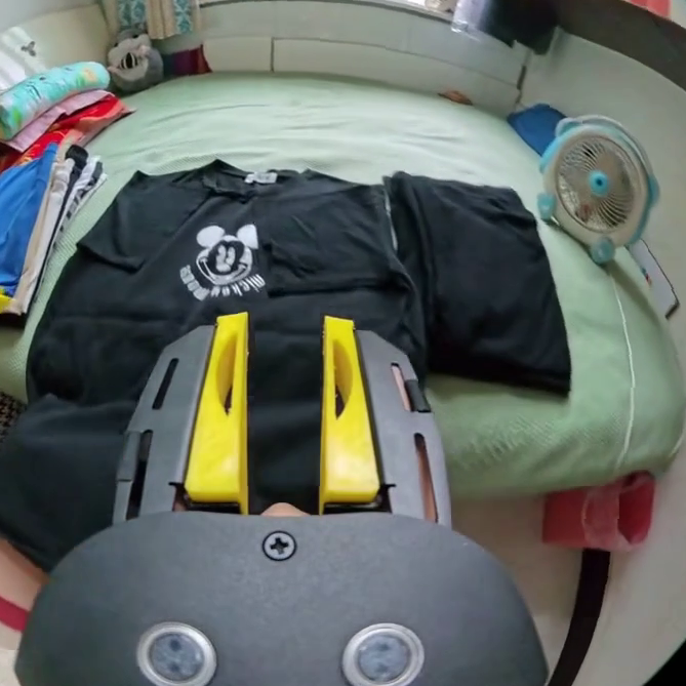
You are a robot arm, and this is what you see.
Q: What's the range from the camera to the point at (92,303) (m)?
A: around 0.31 metres
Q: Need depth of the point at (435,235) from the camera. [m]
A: around 0.36 metres
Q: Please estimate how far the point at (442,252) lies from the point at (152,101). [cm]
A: around 133 centimetres
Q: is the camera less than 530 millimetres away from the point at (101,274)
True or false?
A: true
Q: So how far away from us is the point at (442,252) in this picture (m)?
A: around 0.35 metres
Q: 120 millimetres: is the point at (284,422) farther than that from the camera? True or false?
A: true
